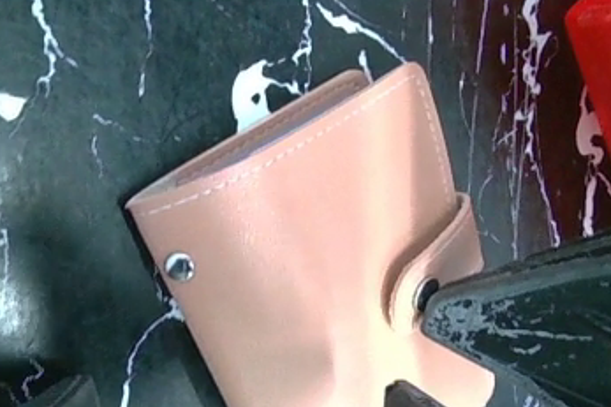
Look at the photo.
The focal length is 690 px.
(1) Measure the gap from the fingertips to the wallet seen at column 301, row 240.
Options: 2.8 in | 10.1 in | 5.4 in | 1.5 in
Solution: 1.5 in
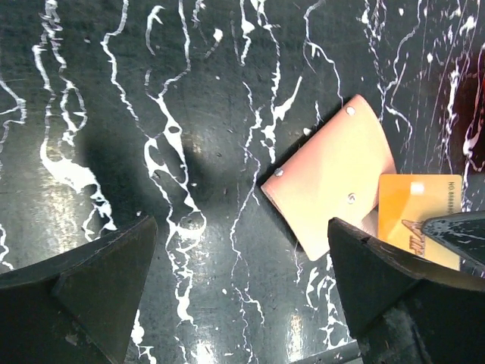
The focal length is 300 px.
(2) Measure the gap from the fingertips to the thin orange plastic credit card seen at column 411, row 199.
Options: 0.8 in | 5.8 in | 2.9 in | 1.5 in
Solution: 5.8 in
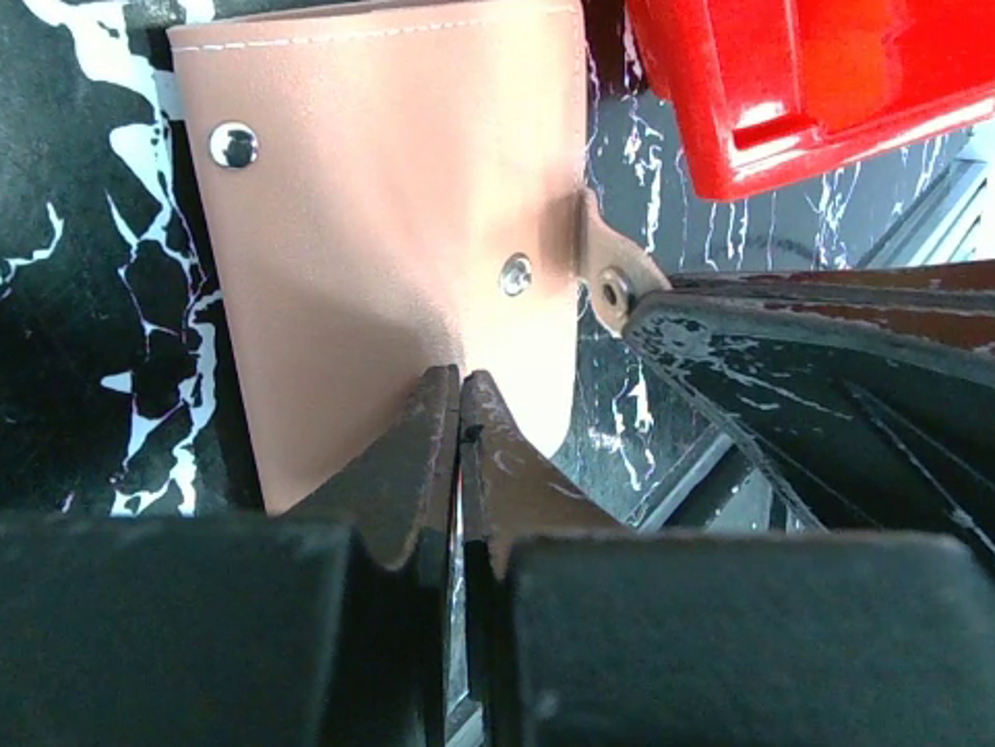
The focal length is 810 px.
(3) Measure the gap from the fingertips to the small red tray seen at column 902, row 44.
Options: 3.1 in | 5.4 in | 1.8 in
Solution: 5.4 in
